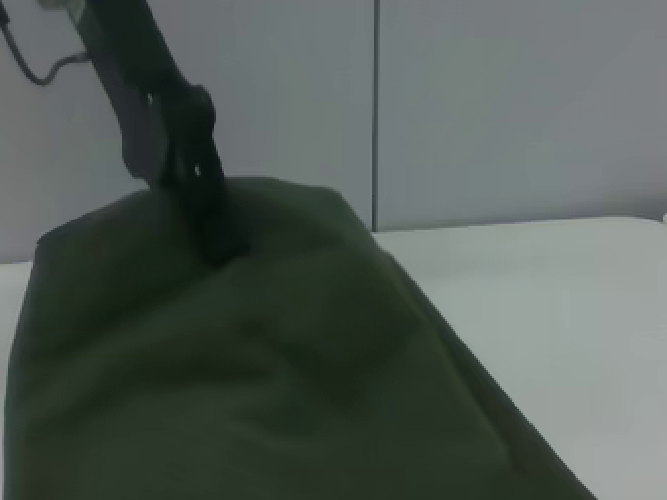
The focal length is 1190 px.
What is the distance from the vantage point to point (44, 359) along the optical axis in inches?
20.74

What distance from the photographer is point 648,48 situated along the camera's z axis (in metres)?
0.88

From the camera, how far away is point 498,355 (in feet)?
2.12

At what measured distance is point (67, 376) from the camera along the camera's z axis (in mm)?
512

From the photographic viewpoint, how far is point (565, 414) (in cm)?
57.7

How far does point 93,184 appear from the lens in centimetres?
79.7

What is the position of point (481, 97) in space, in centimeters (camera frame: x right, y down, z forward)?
(10.5, -10.8, 85.3)

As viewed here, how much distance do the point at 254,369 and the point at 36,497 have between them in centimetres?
11.3

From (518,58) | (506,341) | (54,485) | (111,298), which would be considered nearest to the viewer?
(54,485)

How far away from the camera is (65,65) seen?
0.77 meters

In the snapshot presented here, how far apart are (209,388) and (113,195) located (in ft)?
1.08

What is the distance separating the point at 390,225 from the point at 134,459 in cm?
43.4

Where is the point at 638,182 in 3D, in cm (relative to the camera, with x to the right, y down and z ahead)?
(23.0, -5.1, 91.3)

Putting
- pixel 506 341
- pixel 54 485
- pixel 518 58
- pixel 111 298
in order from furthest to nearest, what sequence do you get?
1. pixel 518 58
2. pixel 506 341
3. pixel 111 298
4. pixel 54 485

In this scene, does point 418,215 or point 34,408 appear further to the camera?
point 418,215

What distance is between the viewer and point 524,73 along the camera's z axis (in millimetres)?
855

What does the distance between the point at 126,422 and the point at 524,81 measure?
47.4 centimetres

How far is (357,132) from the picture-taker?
0.84 m

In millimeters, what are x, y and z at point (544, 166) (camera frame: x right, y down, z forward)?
(155, -62, 886)

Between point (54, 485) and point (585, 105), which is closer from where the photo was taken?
point (54, 485)

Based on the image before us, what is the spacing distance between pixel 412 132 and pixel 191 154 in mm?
319

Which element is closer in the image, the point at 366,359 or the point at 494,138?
the point at 366,359

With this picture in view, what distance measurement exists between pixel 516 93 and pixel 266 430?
0.45m
